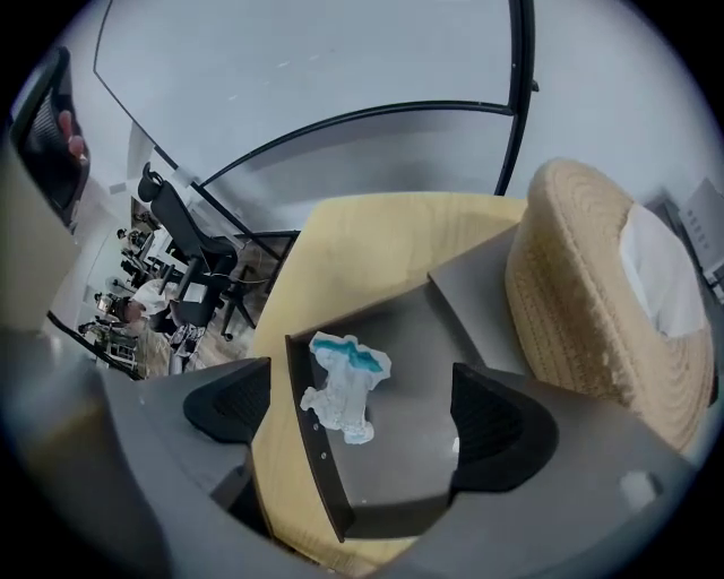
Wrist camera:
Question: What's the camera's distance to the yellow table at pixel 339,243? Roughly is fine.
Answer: It's 27 cm away.

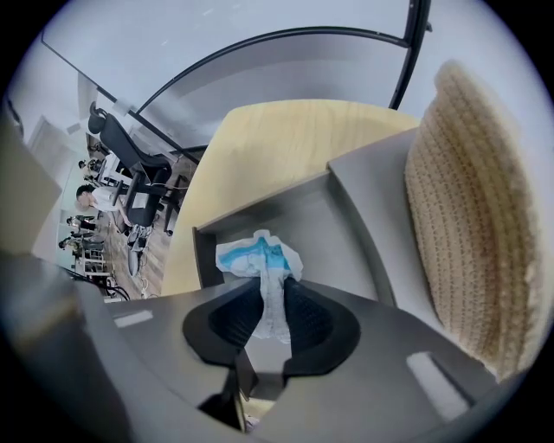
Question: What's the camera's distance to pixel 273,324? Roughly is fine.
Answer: It's 10 cm away.

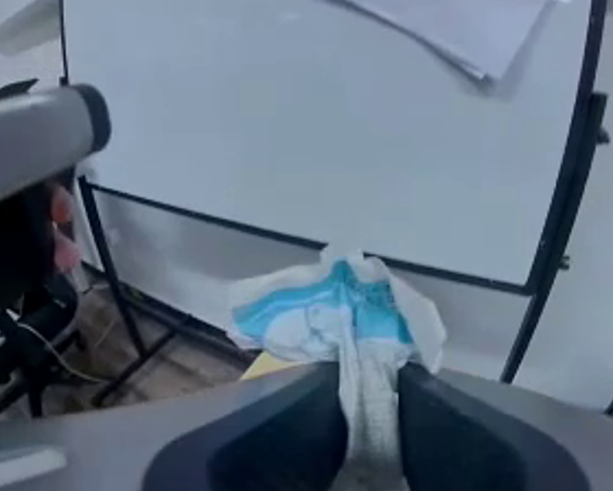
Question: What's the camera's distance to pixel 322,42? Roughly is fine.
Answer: It's 45 cm away.

